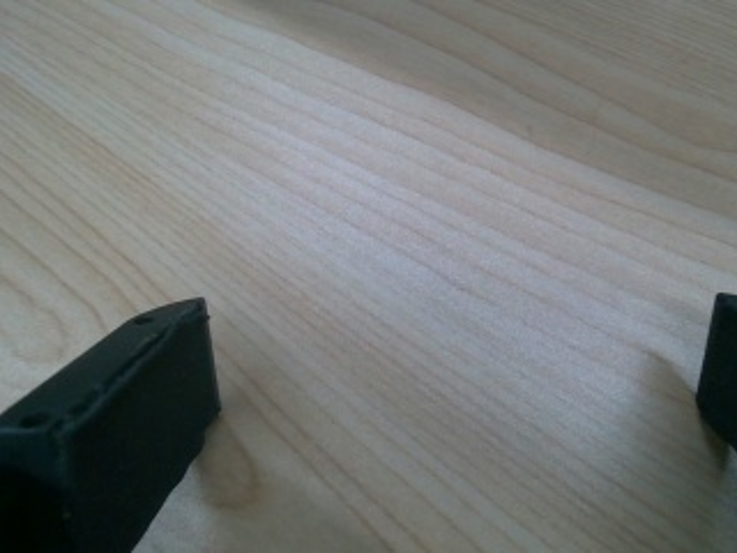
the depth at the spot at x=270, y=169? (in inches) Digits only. 5.0
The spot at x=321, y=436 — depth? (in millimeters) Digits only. 97
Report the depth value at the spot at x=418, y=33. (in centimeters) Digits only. 14.6
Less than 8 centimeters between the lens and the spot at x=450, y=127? No.
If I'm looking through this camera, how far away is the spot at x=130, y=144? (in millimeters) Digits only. 133
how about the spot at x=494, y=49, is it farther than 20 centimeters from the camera No.
